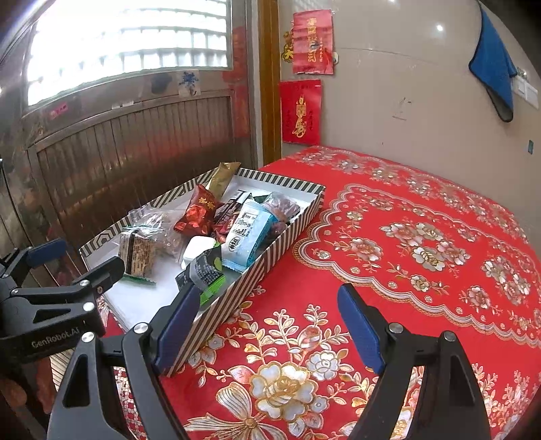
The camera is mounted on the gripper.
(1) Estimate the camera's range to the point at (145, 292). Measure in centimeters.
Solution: approx. 20.0 cm
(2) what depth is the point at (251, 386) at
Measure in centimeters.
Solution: approx. 12.8 cm
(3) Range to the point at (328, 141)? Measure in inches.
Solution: approx. 27.7 in
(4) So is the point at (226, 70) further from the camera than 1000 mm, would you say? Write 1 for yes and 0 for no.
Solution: 0
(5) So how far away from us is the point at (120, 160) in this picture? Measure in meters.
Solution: approx. 0.385 m
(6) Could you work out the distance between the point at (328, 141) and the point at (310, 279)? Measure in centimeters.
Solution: approx. 64.0 cm
